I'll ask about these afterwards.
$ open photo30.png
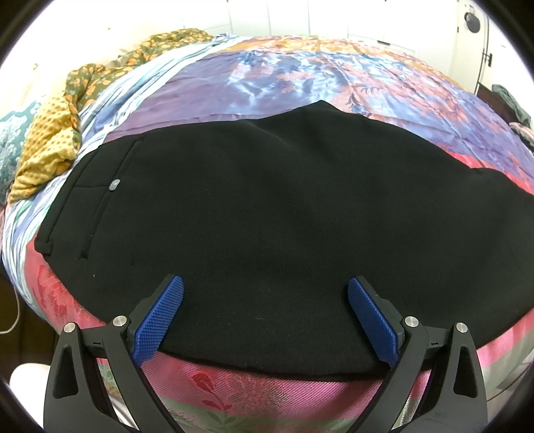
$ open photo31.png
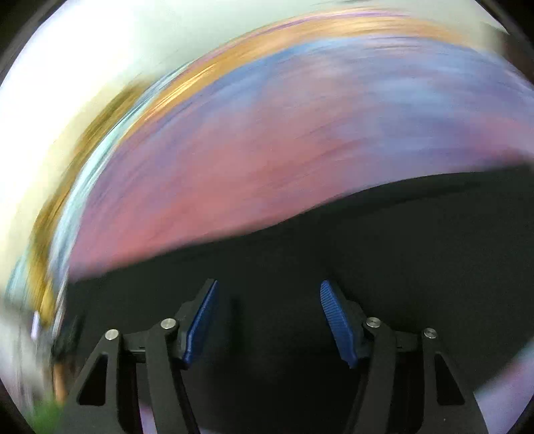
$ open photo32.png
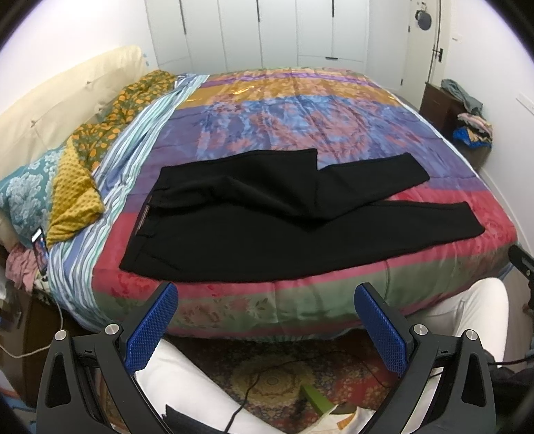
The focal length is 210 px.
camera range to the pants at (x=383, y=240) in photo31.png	10.2 cm
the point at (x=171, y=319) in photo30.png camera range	8.5 cm
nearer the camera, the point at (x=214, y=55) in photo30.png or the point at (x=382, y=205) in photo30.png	the point at (x=382, y=205) in photo30.png
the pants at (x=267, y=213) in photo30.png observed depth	12.6 cm
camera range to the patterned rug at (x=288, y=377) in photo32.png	58.1 cm
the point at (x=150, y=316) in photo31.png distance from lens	14.6 cm
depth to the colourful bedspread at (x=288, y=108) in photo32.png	81.9 cm
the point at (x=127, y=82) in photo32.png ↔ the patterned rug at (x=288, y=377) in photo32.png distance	184.3 cm
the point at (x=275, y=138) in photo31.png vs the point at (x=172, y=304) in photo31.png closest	the point at (x=172, y=304) in photo31.png
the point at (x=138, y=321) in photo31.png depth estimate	14.8 cm
